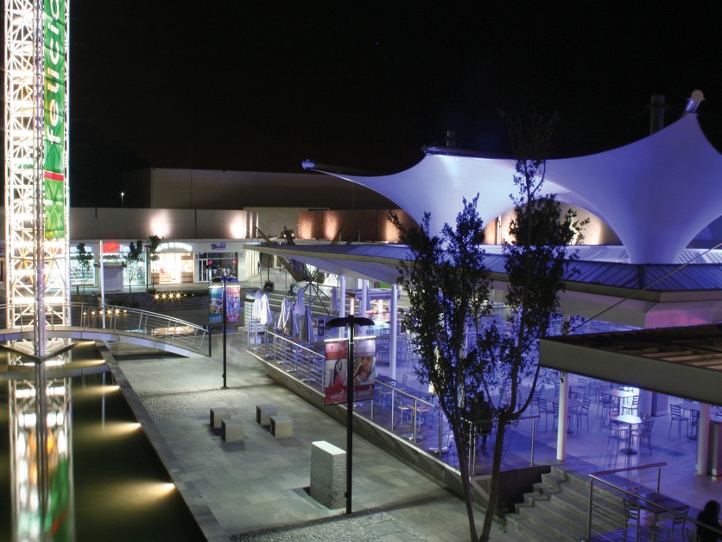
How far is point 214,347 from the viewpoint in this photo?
2687 cm

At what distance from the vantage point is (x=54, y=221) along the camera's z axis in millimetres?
24134

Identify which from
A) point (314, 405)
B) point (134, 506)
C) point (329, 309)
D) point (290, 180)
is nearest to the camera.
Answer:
point (134, 506)

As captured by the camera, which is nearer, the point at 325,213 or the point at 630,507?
the point at 630,507

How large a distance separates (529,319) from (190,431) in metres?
10.7

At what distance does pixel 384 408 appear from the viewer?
55.2ft

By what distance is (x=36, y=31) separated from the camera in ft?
72.9

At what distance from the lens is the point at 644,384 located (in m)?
6.81

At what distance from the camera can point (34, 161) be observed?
2235cm

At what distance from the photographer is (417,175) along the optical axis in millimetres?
19681

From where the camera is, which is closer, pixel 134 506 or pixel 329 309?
pixel 134 506

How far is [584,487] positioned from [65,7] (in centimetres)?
2214

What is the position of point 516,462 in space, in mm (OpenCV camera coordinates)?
(2646, 3265, 12246)

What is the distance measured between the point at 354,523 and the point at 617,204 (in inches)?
314

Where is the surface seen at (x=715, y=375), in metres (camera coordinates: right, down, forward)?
(3.07, 0.91, 6.30)

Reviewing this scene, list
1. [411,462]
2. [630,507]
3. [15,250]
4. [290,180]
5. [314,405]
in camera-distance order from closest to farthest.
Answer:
1. [630,507]
2. [411,462]
3. [314,405]
4. [15,250]
5. [290,180]

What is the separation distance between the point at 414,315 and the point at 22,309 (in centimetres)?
2035

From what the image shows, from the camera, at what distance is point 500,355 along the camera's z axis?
7924 millimetres

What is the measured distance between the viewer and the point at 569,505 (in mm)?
11048

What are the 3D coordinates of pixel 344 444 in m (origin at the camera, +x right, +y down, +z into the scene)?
(-0.37, 3.81, 15.55)

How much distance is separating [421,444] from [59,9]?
19.1 metres

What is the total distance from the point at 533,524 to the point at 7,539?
26.0 feet

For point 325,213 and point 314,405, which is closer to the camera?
point 314,405
